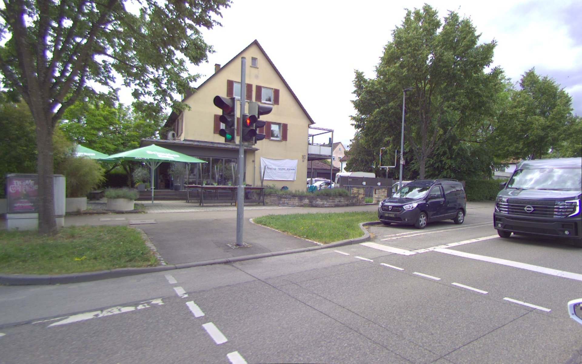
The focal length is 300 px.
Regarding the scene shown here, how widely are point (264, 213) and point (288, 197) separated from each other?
18.2ft

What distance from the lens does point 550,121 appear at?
25841mm

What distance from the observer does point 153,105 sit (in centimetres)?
1019

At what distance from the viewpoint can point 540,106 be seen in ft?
92.0

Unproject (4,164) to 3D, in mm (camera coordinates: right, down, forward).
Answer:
(-9587, -634, 9896)

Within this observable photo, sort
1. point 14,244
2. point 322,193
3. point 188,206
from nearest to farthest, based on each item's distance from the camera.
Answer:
point 14,244
point 188,206
point 322,193

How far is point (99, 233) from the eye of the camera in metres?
7.52

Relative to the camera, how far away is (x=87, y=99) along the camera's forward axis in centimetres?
954

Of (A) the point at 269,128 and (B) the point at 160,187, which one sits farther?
(A) the point at 269,128

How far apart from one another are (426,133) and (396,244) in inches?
520

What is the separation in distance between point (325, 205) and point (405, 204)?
252 inches

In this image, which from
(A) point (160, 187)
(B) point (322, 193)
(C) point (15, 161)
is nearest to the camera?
(C) point (15, 161)

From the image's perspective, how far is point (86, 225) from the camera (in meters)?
8.35

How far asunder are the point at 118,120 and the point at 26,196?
17001 millimetres

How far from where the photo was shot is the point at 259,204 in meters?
16.6

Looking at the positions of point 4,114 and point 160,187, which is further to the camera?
point 160,187

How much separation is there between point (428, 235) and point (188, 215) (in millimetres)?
8373

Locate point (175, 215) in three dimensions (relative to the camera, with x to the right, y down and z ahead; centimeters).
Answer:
(-441, 111, 1116)

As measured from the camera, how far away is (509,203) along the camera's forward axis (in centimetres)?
889

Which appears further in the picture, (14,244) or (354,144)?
(354,144)

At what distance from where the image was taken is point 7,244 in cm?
590

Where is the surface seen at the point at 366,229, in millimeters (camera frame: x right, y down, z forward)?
(2501, 1492, 10215)

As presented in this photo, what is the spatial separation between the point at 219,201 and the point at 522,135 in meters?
29.3
